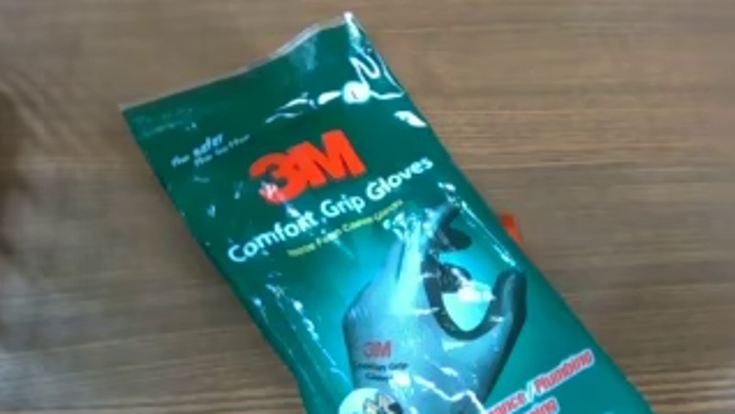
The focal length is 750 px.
How far does the camera sit from the spot at (x=606, y=5) in cm? No need to be exact. Spell it out.
=> forty-nine centimetres
What's the spatial distance between the spot at (x=391, y=412) and the spot at (x=336, y=112) in cm? No need to be exact. Spell it out.
=> seventeen centimetres
What's the z-distance of the spot at (x=417, y=297) from the camera in cm? No need to be exact. Spell it out.
=> thirty-four centimetres
